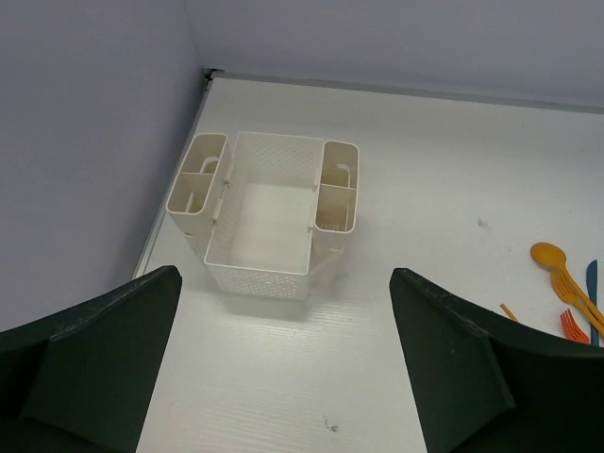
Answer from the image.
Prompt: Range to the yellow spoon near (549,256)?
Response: Depth: 511mm.

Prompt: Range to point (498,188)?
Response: Depth: 573mm.

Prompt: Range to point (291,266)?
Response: Depth: 518mm.

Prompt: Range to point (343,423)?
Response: Depth: 427mm.

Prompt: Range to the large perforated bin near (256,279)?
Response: Depth: 438mm.

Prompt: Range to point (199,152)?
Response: Depth: 461mm.

